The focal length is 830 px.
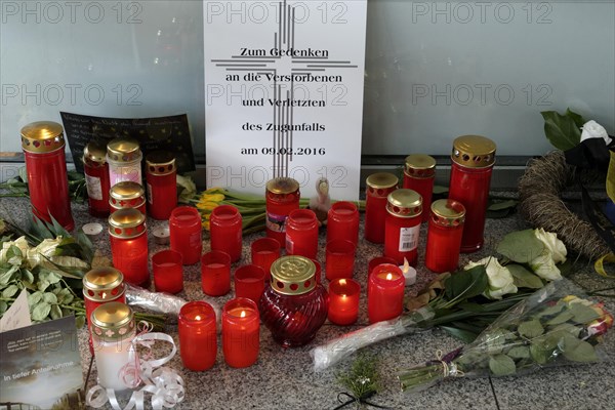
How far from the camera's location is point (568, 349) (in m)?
1.24

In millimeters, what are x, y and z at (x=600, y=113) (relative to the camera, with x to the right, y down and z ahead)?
(590, -185, 1678)

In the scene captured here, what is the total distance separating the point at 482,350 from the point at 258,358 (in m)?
0.33

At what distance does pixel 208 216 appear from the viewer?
155 cm

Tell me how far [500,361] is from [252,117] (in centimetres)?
65

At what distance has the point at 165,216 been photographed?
1.57 m

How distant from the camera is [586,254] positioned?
1.44m

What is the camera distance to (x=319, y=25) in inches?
60.0

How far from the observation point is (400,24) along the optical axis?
157 centimetres

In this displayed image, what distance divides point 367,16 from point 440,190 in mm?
365

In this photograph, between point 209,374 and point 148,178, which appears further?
point 148,178

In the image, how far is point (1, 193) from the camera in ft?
5.35

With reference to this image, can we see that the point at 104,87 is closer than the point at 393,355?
No

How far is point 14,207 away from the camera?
62.4 inches

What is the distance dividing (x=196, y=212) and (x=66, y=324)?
0.40 meters

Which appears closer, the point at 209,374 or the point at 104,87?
the point at 209,374

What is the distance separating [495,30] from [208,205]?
0.64m

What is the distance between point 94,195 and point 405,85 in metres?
0.63

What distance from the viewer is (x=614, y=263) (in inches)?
58.5

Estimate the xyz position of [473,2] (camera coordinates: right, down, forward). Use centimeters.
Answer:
(31, -38, 156)

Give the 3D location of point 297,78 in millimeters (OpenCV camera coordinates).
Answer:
(-18, -235, 1547)
